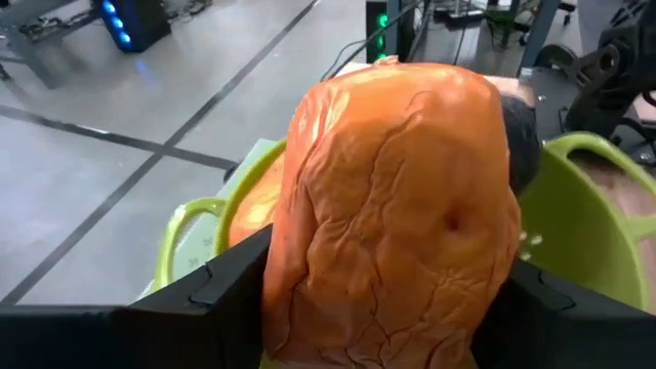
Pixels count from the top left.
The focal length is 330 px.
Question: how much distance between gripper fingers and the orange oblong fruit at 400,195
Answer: 4.8 cm.

